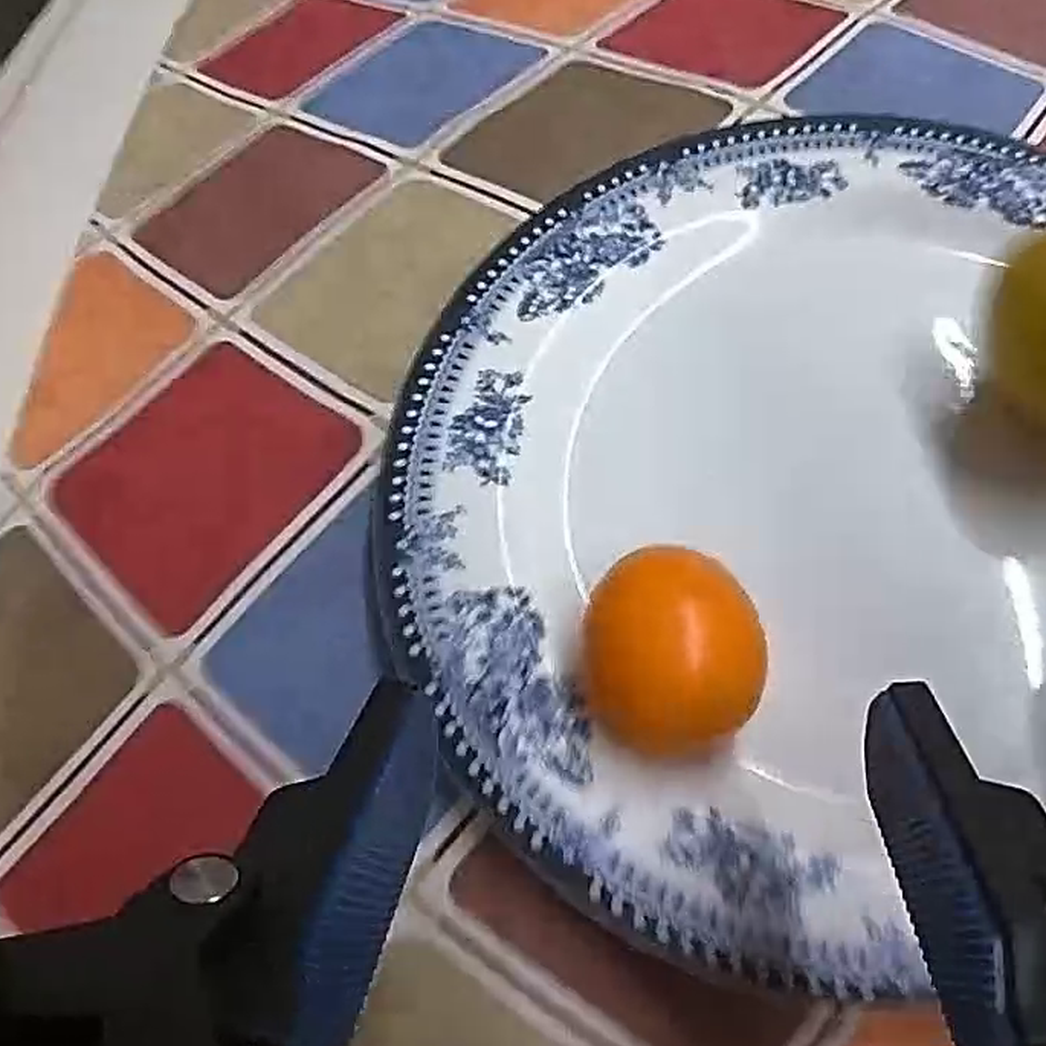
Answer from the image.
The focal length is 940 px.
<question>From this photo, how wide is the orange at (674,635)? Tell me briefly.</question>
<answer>The span of the orange at (674,635) from edge to edge is 1.2 inches.</answer>
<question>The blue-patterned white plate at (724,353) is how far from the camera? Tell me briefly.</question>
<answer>The camera sees the blue-patterned white plate at (724,353) at a depth of 8.4 inches.</answer>
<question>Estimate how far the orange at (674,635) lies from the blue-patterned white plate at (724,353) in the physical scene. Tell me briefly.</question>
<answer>The distance from the blue-patterned white plate at (724,353) to the orange at (674,635) is 3.3 inches.</answer>
